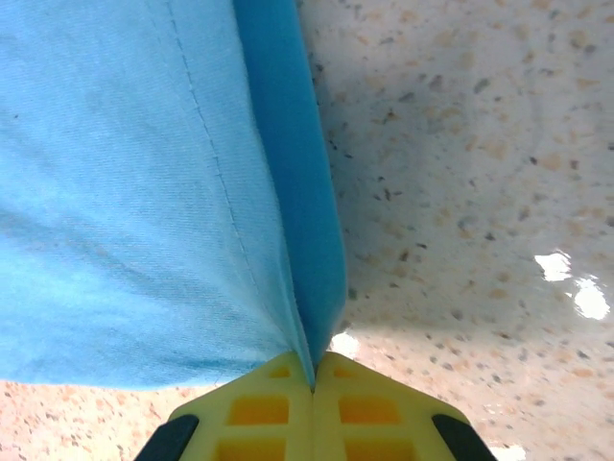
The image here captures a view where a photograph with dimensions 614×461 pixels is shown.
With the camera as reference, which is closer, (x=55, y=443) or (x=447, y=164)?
(x=447, y=164)

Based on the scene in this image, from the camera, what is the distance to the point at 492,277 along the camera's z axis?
0.304ft

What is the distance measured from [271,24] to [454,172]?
0.05 metres

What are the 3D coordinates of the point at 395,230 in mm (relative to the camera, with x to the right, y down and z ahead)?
(22, -1, 95)

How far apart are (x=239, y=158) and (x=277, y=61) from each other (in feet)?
0.09

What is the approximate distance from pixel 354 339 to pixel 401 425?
0.156 ft

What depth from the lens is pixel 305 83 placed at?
87 millimetres

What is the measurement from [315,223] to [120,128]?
61 mm

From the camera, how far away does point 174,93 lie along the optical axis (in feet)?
0.32

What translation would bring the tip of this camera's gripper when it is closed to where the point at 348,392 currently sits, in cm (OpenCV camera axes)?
(0.6, -0.5, -2.2)

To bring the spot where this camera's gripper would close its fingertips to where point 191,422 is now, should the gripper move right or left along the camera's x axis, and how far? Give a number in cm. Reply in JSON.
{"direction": "left", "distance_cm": 2.1}

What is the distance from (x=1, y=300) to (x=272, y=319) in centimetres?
10.4

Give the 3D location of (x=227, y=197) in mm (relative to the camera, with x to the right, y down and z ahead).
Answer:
(-22, -10, 104)

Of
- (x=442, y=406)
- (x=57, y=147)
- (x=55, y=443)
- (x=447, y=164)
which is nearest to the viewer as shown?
(x=442, y=406)

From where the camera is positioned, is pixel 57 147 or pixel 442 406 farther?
pixel 57 147

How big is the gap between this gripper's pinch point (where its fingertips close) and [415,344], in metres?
0.03

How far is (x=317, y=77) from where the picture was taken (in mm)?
87

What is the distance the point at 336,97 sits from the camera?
0.09 m

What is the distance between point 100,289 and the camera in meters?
0.12

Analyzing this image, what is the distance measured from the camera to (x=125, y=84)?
0.10m

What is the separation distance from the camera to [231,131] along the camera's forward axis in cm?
9.7

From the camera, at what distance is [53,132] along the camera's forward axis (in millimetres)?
110

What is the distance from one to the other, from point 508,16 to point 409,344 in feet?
0.27

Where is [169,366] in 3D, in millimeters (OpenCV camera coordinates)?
(-48, 45, 128)

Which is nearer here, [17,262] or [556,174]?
[556,174]

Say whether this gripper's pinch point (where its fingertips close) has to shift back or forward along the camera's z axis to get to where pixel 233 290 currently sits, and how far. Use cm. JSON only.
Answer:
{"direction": "forward", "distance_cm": 1.9}

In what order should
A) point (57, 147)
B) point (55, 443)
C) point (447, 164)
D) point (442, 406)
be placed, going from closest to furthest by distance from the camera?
point (442, 406), point (447, 164), point (57, 147), point (55, 443)
